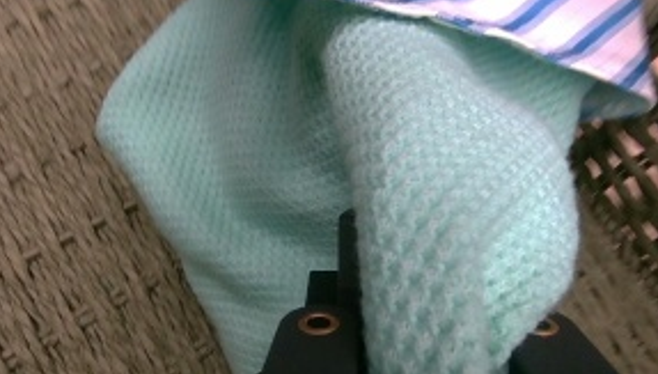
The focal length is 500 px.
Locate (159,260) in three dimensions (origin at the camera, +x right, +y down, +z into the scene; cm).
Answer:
(-5.2, 2.3, 15.4)

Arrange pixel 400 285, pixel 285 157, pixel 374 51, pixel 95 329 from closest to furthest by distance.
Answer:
pixel 400 285
pixel 374 51
pixel 285 157
pixel 95 329

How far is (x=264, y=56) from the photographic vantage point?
0.12 meters

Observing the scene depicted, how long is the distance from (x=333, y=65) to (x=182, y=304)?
0.09 metres

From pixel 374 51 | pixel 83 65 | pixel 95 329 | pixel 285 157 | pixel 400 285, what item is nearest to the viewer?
pixel 400 285

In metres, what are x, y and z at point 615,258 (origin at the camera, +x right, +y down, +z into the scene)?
(0.104, 0.026, 0.174)

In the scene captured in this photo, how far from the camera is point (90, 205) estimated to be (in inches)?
6.21

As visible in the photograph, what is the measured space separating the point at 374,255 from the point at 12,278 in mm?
123

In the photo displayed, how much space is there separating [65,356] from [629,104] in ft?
0.55

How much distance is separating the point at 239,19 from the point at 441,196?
0.08 m

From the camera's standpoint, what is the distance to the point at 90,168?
160 mm

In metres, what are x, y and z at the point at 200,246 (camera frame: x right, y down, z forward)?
(-0.033, 0.015, 0.128)

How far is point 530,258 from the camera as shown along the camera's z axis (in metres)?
0.07

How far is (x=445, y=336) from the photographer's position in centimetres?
6.5

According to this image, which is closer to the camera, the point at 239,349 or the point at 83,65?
the point at 239,349

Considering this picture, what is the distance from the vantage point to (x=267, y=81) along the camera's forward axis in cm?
12.1

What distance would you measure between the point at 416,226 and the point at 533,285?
0.065 ft

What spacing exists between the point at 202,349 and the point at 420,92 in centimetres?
10.5

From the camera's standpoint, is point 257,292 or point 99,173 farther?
point 99,173

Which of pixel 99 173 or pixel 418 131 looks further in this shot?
pixel 99 173

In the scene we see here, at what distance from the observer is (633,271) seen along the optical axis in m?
0.17

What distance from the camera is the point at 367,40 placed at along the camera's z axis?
0.307ft

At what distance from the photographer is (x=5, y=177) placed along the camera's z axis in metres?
0.15
